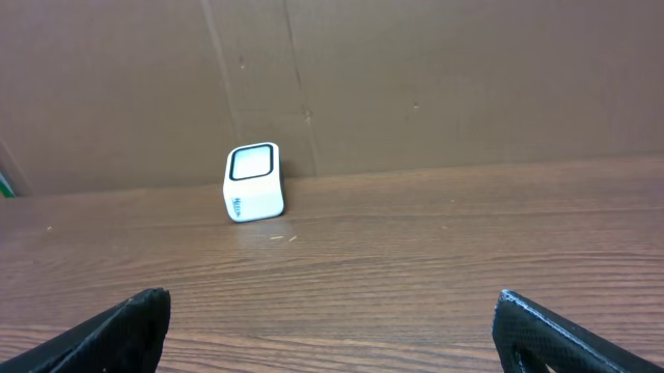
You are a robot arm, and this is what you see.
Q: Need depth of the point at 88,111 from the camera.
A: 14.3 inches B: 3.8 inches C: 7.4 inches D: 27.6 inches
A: D: 27.6 inches
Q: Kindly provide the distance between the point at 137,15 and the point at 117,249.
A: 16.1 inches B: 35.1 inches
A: A: 16.1 inches
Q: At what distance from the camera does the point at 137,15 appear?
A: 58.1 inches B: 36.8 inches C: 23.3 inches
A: C: 23.3 inches
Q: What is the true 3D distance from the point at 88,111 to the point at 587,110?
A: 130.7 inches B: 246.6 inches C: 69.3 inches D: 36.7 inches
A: D: 36.7 inches
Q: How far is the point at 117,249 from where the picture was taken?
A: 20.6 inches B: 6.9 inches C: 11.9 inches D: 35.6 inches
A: A: 20.6 inches
